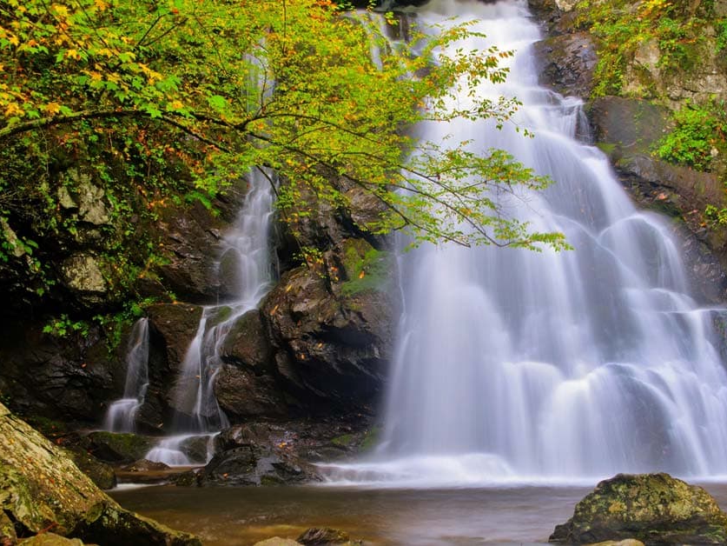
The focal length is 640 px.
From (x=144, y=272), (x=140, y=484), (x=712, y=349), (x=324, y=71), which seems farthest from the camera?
(x=144, y=272)

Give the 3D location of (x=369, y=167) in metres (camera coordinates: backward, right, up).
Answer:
(-7.46, 0.08, 1.23)

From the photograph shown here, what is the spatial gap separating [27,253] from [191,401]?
13.1 feet

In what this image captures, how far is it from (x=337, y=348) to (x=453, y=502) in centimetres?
433

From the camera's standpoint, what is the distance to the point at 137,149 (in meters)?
12.7

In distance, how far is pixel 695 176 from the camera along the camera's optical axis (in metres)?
14.8

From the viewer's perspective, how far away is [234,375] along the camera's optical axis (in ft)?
41.4

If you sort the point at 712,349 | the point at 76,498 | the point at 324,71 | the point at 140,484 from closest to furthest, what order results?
the point at 76,498, the point at 324,71, the point at 140,484, the point at 712,349

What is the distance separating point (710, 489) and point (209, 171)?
8807mm

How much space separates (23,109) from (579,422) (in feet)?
29.5

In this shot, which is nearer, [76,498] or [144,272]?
[76,498]

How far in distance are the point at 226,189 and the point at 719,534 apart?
12.0 m

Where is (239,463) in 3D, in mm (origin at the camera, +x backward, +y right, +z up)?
(-9885, -1882, -2908)

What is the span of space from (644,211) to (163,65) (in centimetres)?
1104

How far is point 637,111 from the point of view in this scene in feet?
53.8

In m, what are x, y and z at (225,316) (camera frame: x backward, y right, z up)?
(-13.28, -2.81, -0.88)

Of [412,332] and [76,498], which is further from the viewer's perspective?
[412,332]

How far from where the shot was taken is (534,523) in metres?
6.78

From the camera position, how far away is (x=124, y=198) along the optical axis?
42.9 feet

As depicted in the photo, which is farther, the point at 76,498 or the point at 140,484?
the point at 140,484

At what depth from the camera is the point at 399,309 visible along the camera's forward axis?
1211 cm

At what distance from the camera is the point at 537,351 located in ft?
39.3

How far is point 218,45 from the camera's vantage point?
282 inches
